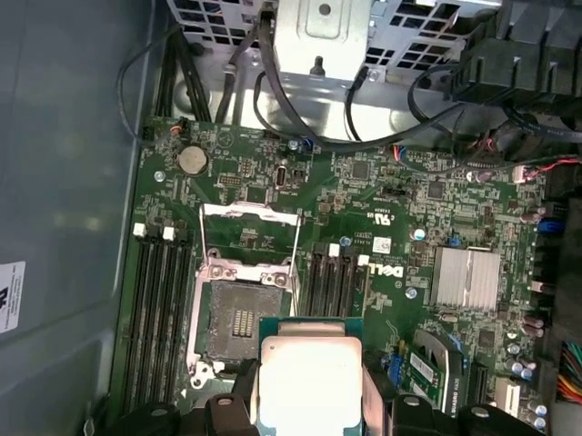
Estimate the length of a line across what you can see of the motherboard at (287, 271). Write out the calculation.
Real span ≈ 30.2 cm
Edges: (125, 268), (530, 276)
Span in the image = √((530 - 125)² + (276 - 268)²) = 405 px
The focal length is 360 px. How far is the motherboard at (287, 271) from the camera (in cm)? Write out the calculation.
Depth = focal length · real span / span in the image = 360 · 30.2 / 405 = 26.8 cm
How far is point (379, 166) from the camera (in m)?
0.270
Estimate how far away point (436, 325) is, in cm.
26.8
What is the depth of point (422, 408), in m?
0.105
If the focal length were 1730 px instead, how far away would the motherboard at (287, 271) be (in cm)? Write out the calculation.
Depth = focal length · real span / span in the image = 1730 · 30.2 / 405 = 129.0 cm
